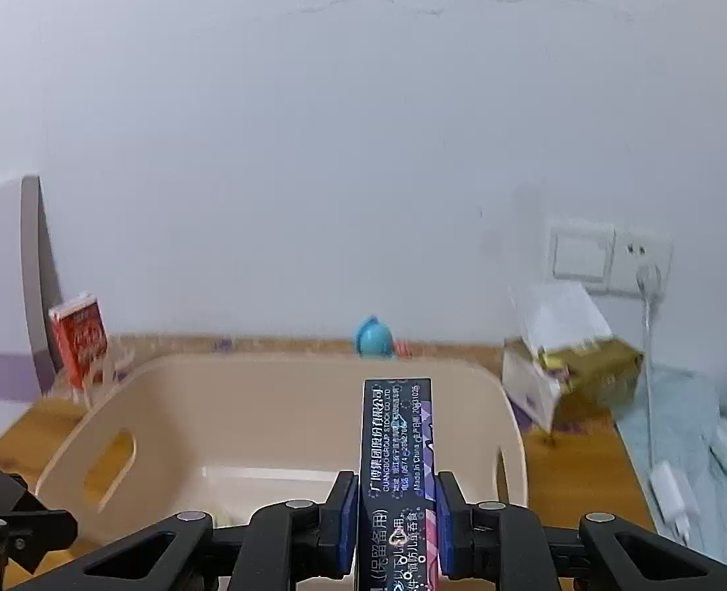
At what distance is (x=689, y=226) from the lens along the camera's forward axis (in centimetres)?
54.6

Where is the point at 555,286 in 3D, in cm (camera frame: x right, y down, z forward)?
(22.5, -1.5, 55.6)

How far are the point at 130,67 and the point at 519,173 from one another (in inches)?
21.71

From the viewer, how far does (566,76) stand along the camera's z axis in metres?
0.52

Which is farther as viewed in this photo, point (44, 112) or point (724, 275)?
point (44, 112)

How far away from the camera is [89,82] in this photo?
619 mm

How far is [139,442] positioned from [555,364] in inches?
15.57

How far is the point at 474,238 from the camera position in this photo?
0.61 m

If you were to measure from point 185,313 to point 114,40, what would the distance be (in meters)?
0.44

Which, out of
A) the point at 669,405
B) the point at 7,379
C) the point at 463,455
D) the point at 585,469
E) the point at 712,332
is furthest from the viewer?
the point at 7,379

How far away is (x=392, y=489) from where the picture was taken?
0.12 metres

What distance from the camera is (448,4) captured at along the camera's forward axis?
0.52m

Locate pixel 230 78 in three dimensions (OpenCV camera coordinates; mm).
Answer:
(-174, -288, 592)

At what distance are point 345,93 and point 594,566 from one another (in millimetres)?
591

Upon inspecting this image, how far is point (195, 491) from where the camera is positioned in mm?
404

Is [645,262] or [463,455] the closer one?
[463,455]

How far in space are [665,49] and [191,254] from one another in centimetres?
69.2

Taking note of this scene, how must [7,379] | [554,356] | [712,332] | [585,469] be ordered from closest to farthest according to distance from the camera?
[585,469]
[554,356]
[712,332]
[7,379]

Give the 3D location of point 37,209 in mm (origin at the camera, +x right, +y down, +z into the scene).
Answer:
(-545, -165, 695)

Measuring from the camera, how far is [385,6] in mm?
530

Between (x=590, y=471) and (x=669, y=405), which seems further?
(x=669, y=405)

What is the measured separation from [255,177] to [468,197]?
0.898 feet

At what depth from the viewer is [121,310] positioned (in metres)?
0.75
